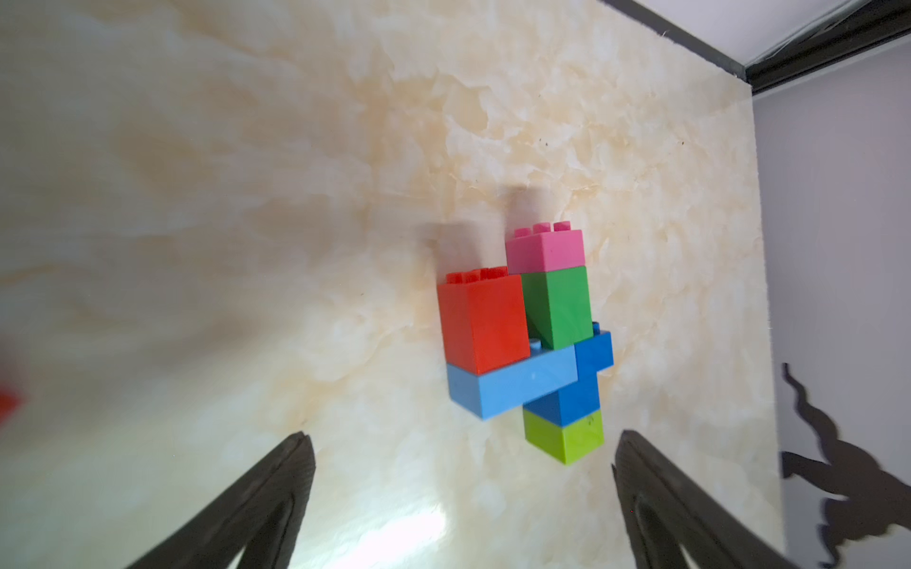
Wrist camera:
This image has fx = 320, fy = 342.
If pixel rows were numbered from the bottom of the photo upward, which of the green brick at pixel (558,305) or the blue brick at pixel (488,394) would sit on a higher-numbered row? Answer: the green brick
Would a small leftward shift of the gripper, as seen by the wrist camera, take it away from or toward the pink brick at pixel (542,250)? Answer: away from
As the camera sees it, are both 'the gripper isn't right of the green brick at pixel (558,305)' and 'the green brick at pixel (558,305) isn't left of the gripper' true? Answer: yes
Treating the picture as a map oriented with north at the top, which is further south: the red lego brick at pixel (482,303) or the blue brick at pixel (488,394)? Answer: the blue brick
